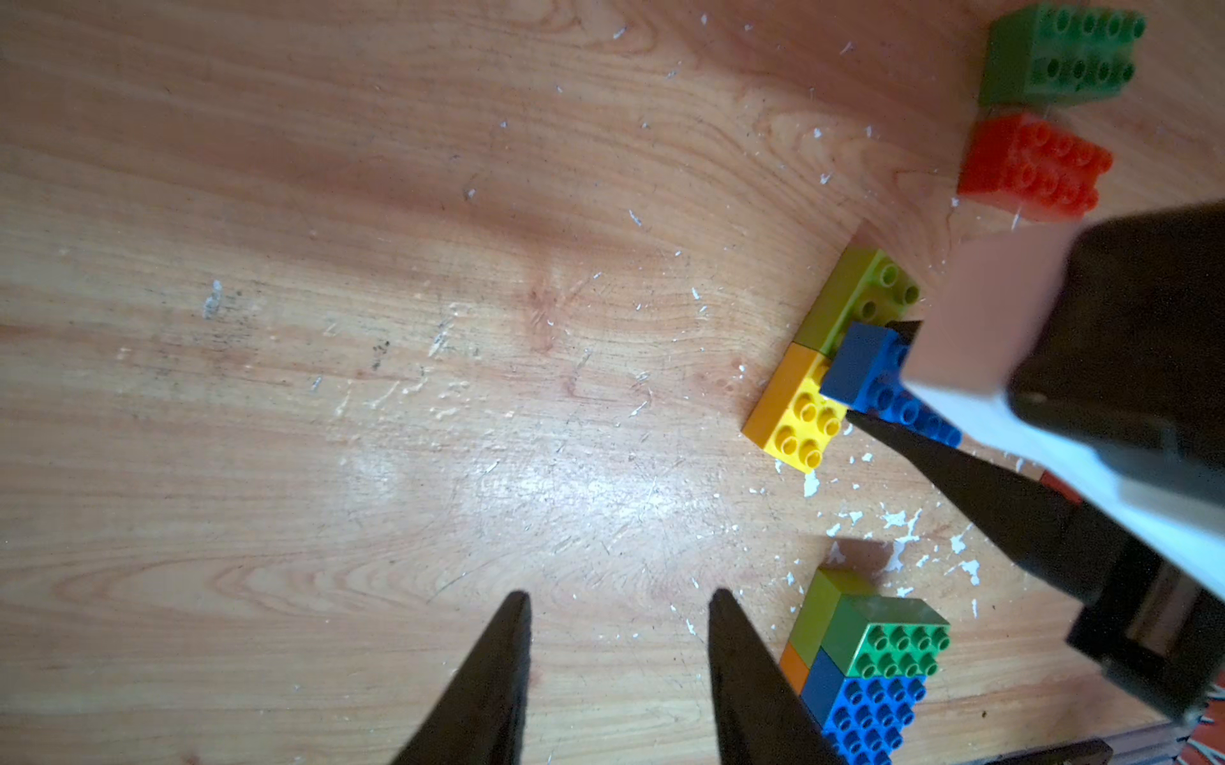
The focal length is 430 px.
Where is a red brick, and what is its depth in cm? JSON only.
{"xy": [1034, 166], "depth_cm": 19.5}
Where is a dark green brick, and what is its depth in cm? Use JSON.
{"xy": [1061, 53], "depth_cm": 18.3}
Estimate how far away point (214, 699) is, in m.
0.171
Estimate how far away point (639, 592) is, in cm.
21.8
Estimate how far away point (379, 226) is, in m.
0.145
